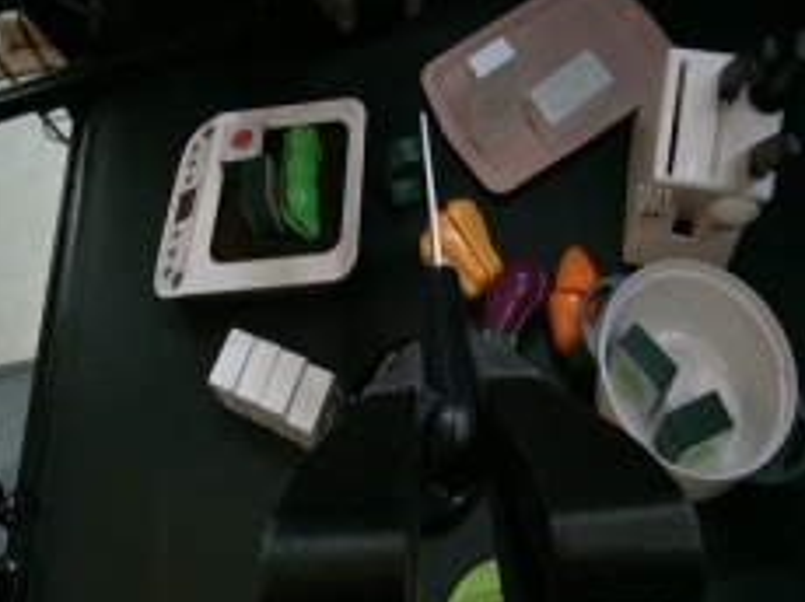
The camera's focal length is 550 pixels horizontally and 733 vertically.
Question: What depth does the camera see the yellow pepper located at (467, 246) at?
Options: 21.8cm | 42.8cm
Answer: 42.8cm

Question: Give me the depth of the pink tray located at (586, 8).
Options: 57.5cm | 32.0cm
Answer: 57.5cm

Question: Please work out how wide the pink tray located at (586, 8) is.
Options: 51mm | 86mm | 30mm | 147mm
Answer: 147mm

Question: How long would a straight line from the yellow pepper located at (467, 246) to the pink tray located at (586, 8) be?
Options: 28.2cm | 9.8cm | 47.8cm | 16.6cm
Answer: 28.2cm

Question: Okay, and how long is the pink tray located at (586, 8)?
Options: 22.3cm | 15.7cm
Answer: 22.3cm

